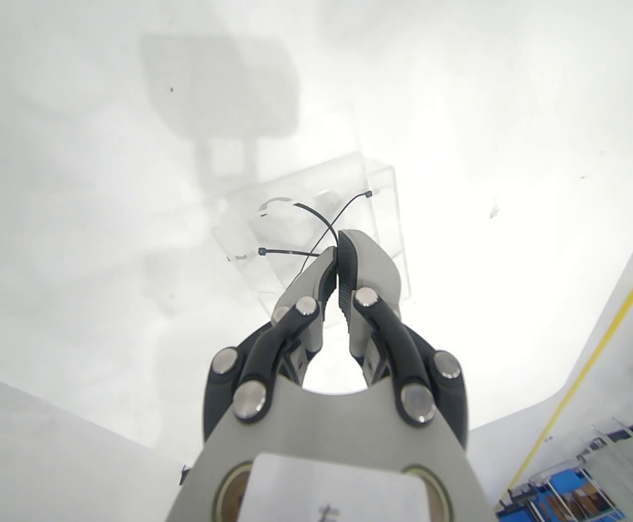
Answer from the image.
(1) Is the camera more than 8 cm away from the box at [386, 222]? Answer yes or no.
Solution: Yes.
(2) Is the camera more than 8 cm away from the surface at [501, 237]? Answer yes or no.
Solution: Yes.
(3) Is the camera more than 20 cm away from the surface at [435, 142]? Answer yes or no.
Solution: No.
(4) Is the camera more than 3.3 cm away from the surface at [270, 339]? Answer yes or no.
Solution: Yes.
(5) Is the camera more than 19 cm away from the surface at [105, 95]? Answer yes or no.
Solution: No.
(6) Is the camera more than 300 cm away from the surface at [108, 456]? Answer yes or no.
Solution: No.
